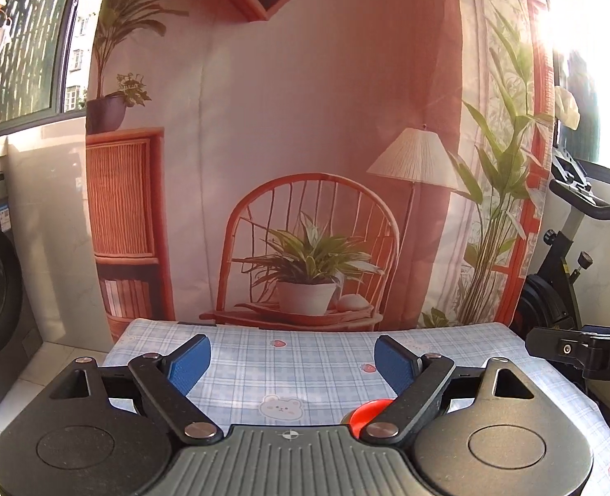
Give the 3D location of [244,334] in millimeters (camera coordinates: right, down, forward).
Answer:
(-125, 177, 611)

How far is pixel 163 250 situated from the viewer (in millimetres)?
647

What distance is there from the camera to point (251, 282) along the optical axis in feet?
2.313

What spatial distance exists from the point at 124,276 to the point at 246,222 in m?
0.330

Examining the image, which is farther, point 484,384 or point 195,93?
point 195,93

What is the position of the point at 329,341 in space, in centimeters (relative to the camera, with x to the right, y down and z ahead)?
(5.3, 19.3, 61.9)

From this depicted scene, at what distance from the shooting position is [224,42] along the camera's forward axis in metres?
0.516

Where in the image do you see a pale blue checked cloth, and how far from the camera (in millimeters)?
[317, 358], 557 millimeters

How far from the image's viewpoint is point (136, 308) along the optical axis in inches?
26.65

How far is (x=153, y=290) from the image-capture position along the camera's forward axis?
67.0 cm

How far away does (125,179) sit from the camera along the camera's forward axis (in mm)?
576

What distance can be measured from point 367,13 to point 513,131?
48.2 centimetres

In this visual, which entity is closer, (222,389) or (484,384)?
(484,384)

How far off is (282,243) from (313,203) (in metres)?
0.113

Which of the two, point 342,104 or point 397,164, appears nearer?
point 342,104

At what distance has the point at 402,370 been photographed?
10.5 cm

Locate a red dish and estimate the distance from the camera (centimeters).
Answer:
(365, 414), 34.1 centimeters

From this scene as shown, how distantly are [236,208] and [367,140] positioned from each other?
0.315m

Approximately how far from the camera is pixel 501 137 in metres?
0.653
